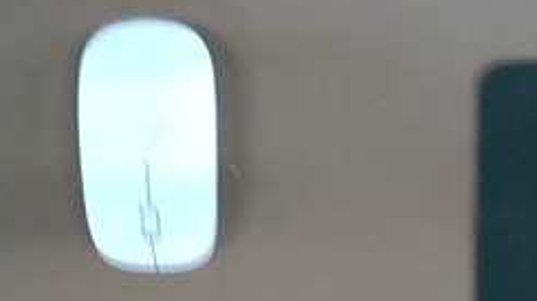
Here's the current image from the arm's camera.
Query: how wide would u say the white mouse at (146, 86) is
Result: Approximately 5.9 cm.
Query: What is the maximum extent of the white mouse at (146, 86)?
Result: Somewhere around 11.3 cm.
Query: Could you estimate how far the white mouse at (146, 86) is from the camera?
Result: The depth is 36.3 cm.
